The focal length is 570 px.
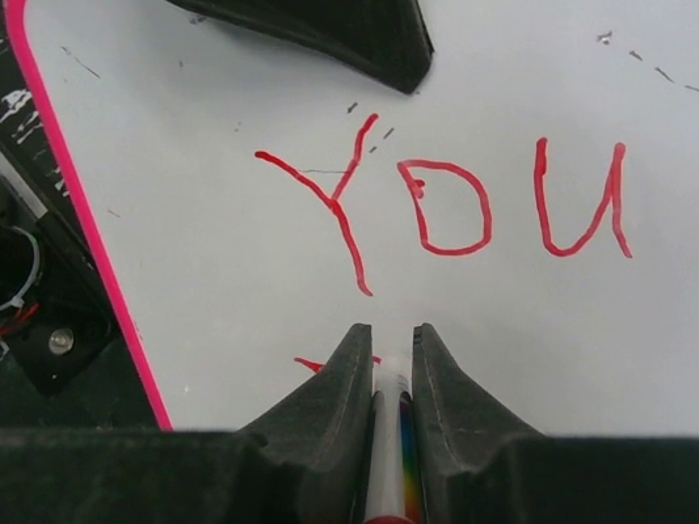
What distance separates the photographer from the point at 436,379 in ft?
0.34

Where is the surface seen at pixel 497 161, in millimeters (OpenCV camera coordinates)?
(46, -31, 174)

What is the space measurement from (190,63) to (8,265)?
28.9 cm

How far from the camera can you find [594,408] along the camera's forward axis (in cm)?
20.4

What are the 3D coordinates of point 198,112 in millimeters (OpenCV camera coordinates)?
(-49, -49, 191)

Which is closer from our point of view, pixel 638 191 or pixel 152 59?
pixel 638 191

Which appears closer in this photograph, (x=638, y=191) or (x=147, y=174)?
(x=638, y=191)

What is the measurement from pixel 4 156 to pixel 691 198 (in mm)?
513

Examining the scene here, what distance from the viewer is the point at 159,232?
0.22 m

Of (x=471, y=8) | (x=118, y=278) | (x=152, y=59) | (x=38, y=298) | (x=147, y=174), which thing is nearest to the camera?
(x=471, y=8)

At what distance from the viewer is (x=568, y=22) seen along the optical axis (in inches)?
5.99

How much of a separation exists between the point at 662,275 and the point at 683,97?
0.186 ft

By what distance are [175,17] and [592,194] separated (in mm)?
140

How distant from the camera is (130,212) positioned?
0.708 feet

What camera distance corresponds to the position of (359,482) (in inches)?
3.49

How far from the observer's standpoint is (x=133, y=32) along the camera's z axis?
0.18m

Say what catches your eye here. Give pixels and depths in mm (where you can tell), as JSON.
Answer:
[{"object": "white marker", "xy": [387, 468], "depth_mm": 89}, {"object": "short red stroke", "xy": [310, 364]}]

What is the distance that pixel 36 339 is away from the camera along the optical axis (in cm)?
42.3
